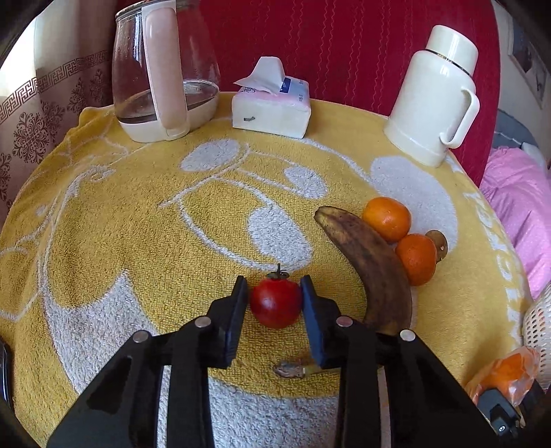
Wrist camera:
When the small red fruit and the counter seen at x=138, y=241 are compared by camera distance, the farther is the counter.
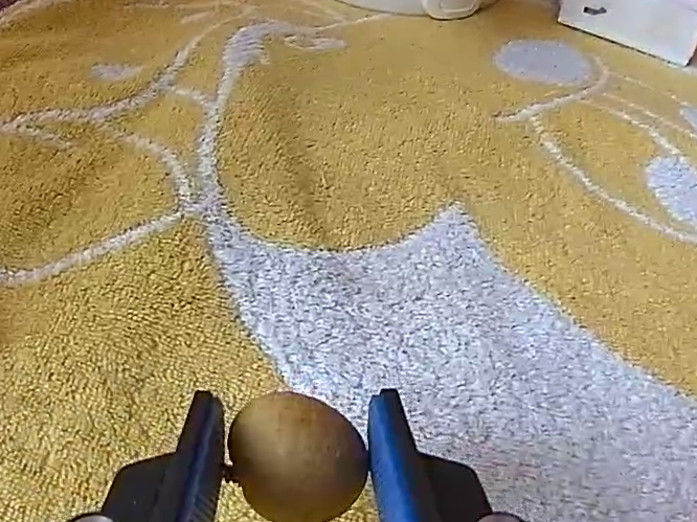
When the small brown kiwi-like fruit and the round table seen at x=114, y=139 are compared by camera distance, the farther is the round table.
